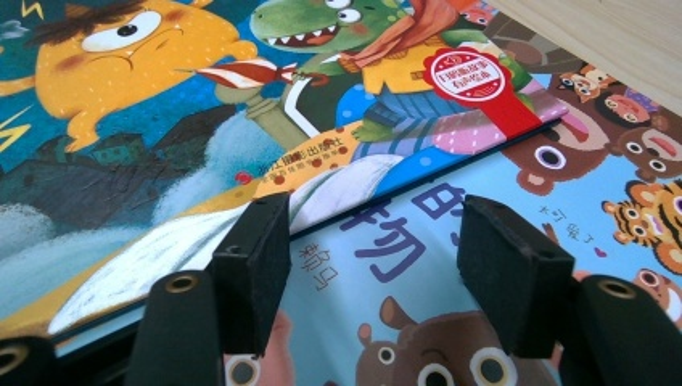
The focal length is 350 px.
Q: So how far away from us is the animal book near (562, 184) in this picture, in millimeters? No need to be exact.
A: 126
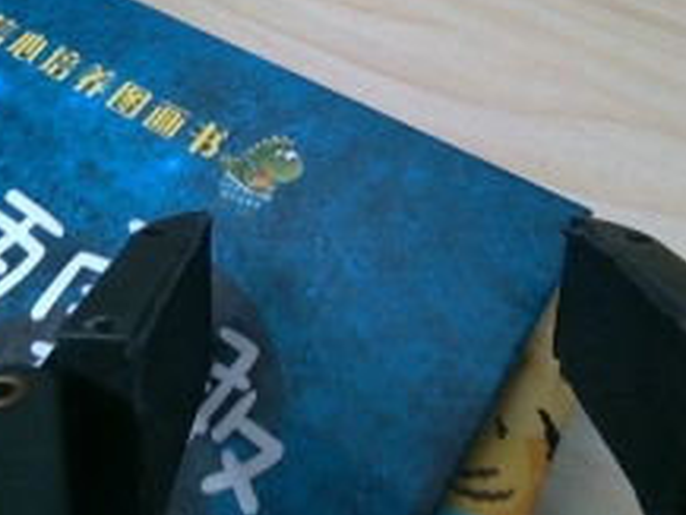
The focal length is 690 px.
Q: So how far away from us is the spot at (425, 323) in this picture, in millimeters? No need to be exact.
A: 110
